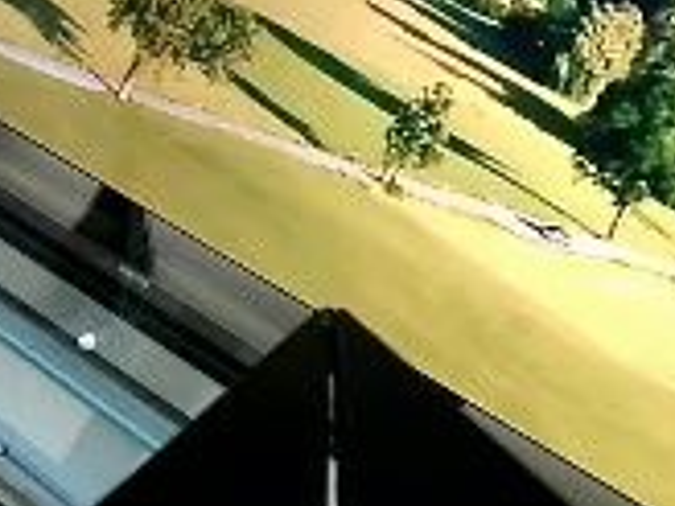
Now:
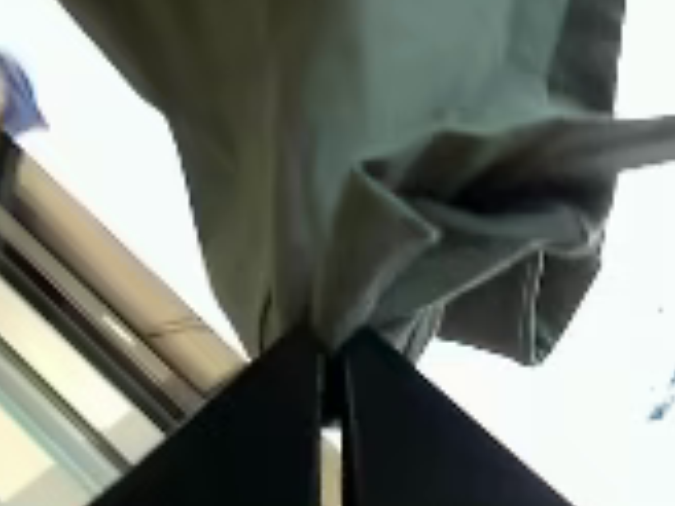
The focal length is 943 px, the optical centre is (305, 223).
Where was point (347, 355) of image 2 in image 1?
on the gripper
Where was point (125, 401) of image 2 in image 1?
[143, 334]
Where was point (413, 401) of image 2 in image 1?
on the gripper
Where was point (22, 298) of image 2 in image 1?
[35, 261]
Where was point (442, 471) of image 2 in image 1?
on the gripper
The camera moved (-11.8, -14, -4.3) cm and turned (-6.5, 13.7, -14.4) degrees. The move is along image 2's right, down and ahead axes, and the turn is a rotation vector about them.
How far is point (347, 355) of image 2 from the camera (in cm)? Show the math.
Same point in image 1: it moves with the camera, so can't triangulate
Depth by eye: about 14.4 cm
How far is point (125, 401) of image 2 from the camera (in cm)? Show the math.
Same point in image 1: (143, 334)
Lens distortion: small
Without the rotation = (143, 334) rotated by (6.5, -13.7, 14.4) degrees = (-112, 155)
Parallax in y = 155 - 401 = -246 px
Pixels from centre = 155 - 223 = -68 px
Depth = (focal length * move down - pixels from centre * move ahead) / parallax = (943 * (-14) - (-68) * (-4.3)) / (-246) = (-13202 - 292.4) / (-246) = -13494.4 / (-246) = 54.9 cm
